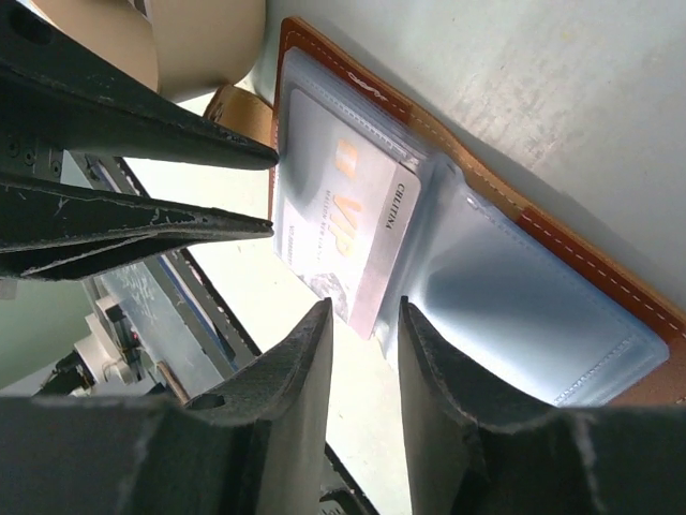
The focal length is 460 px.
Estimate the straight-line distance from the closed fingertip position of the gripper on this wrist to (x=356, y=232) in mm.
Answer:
26

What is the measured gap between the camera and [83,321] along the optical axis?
1.948m

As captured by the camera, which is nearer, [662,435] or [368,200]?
[662,435]

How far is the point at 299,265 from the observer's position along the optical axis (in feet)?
0.644

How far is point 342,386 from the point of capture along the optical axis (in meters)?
0.260

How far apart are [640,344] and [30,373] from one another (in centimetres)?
238.7

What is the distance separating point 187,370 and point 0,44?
54.4 cm

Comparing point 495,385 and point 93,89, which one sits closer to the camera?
point 495,385

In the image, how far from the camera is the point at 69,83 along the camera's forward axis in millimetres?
123

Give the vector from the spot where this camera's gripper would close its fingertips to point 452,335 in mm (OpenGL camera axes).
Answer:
(29, -8, 0)

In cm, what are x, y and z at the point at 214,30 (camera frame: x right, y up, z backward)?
(-3.9, 7.0, -14.3)

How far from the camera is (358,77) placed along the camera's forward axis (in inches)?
5.35

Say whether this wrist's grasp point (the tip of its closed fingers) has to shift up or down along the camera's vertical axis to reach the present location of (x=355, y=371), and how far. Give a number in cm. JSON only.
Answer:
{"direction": "down", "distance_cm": 4.2}

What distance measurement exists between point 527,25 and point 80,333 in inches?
88.20

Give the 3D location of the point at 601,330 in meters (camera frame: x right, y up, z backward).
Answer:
(0.062, -0.017, -0.106)

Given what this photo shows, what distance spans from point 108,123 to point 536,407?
13.6 cm

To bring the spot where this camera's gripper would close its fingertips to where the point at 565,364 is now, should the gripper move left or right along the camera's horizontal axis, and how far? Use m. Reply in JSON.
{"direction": "right", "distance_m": 0.052}

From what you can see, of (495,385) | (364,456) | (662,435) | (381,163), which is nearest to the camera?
(662,435)

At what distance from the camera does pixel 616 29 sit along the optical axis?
0.272 feet

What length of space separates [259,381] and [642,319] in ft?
0.279

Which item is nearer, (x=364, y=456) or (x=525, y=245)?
(x=525, y=245)

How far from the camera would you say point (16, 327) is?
172.8cm

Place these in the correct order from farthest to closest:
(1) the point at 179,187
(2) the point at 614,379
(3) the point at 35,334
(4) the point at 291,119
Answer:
(3) the point at 35,334 → (1) the point at 179,187 → (4) the point at 291,119 → (2) the point at 614,379

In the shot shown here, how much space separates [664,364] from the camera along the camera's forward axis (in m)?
0.100

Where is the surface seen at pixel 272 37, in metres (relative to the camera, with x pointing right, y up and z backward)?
(-0.024, 0.077, -0.163)

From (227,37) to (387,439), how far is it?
0.205 metres

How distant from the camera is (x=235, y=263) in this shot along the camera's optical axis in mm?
302
